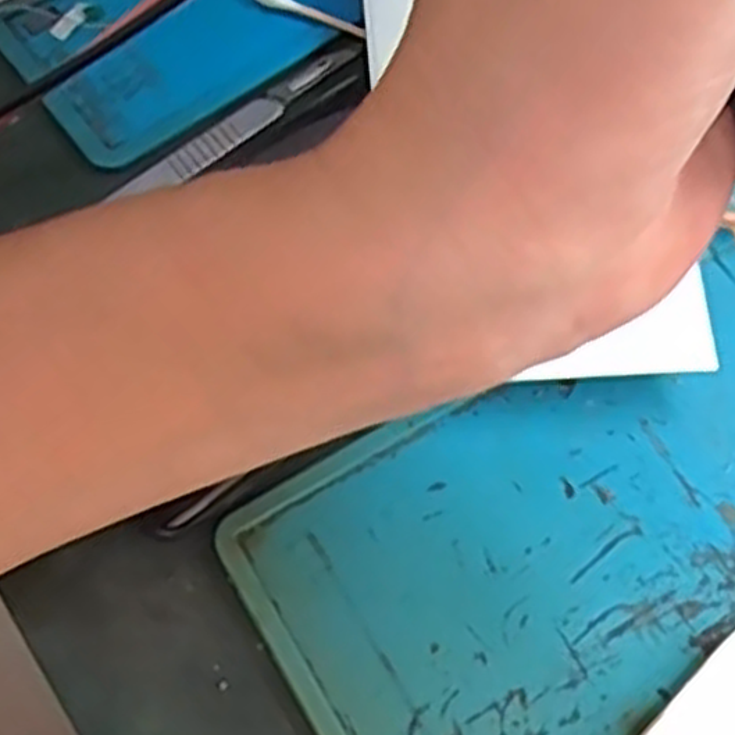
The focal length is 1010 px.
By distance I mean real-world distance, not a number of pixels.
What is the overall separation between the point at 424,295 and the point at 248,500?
116mm

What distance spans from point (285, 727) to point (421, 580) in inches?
1.82

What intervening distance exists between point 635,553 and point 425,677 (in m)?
0.061

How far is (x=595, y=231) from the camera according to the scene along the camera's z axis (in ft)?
0.469

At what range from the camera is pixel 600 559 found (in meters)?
0.252

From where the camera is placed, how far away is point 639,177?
139mm

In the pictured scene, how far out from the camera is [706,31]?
0.129 metres

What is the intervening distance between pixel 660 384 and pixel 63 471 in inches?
6.20

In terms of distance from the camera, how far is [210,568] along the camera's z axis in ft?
0.803

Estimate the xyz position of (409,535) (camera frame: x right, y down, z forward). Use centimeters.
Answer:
(1.0, 4.1, 25.0)

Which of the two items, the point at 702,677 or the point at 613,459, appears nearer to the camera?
the point at 702,677

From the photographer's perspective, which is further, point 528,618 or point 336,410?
point 528,618

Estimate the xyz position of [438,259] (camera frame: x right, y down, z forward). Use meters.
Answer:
(0.010, -0.015, 0.145)

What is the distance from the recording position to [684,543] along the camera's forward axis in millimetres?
255

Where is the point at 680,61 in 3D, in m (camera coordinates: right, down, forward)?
(0.040, -0.039, 0.130)

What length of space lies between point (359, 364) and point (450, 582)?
0.346 ft

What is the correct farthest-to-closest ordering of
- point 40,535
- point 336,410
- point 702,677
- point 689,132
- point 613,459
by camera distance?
point 613,459
point 702,677
point 40,535
point 336,410
point 689,132

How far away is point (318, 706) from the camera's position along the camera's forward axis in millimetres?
235

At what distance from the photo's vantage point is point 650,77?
13.0 cm

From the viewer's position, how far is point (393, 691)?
237mm

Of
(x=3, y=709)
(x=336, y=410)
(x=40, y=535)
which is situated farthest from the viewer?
(x=3, y=709)

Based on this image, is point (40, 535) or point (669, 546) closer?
point (40, 535)

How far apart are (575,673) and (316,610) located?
6.3cm
